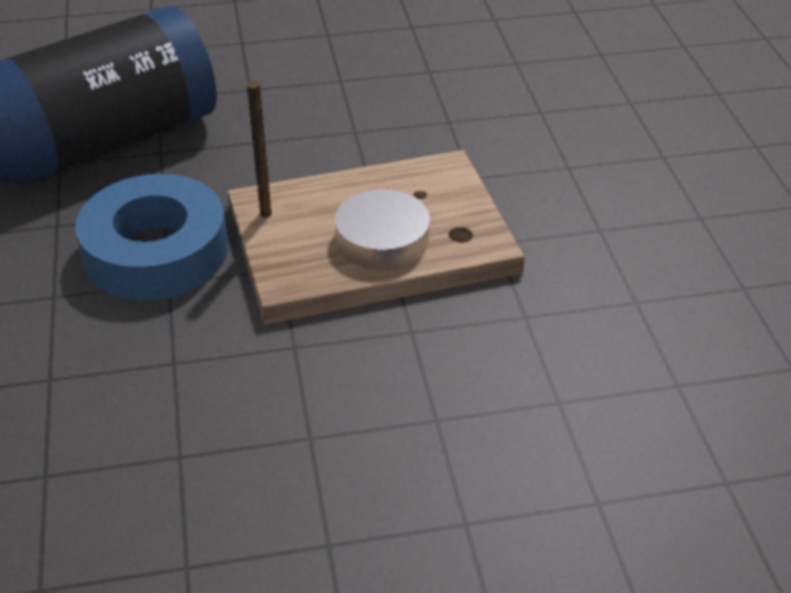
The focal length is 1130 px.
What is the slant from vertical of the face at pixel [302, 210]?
90 degrees.

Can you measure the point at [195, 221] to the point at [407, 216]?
9cm.

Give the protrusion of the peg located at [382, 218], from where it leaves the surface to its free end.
1cm.

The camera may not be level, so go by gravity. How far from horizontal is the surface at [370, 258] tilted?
90 degrees.

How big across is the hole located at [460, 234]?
1cm.

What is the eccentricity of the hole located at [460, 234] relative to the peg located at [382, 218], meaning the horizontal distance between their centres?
3cm.

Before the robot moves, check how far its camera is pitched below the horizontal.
43 degrees.

